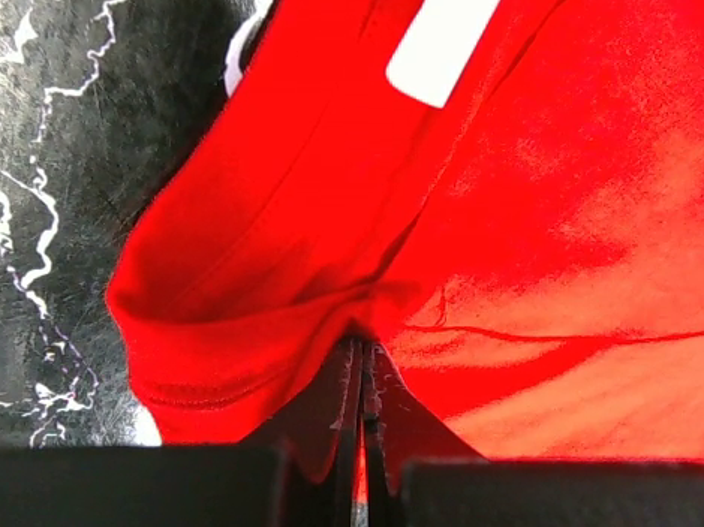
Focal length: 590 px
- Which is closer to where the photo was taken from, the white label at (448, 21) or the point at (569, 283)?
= white label at (448, 21)
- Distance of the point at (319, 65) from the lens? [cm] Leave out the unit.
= 11.1
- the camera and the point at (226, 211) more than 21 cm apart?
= No
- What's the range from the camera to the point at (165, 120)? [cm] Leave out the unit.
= 11.1
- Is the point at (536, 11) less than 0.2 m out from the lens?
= Yes
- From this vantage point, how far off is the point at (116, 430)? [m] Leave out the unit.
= 0.145
